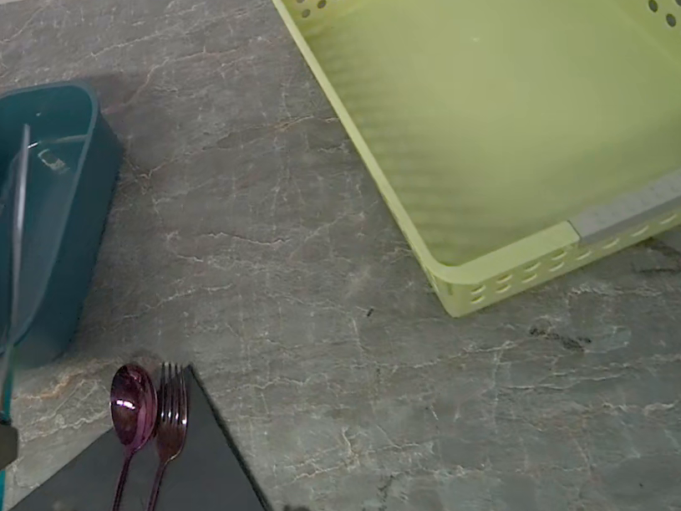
Query: How far does the camera sit from the spot at <63, 281> in millimeters? Number only.
Result: 398
Query: Does the spot at <173, 28> appear deeper in the image than the spot at <469, 297>?
Result: Yes.
Query: Find the distance between the spot at <480, 63> and the camera. (in millimeters) Number only.
Result: 448
Query: Estimate how far from the lens the spot at <48, 425> is. (in millimeters) Number only.
Result: 401
Query: Where along the depth axis is the spot at <25, 334>, counting from the camera in millimeters? Number only.
Result: 361
Query: need distance the spot at <173, 28> to the spot at <85, 148>
(in millimeters) Number only.
Result: 192
